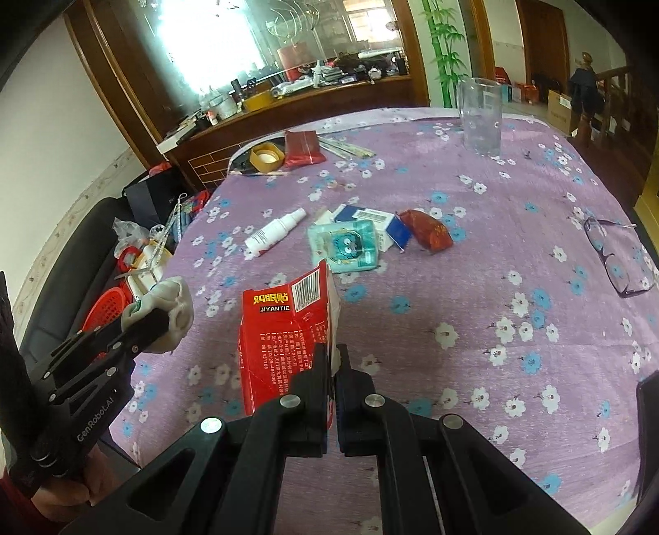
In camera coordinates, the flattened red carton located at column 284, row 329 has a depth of 14.4 cm.
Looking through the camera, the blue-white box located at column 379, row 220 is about 28.9 cm away.
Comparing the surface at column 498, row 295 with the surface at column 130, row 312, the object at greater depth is the surface at column 498, row 295.
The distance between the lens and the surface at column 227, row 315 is 31.4 cm.
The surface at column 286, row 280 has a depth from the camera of 32.0 cm.
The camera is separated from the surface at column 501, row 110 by 29.2 cm.
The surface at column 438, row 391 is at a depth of 19.3 cm.
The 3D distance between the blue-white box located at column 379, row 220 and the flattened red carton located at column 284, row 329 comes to 19.8 cm.
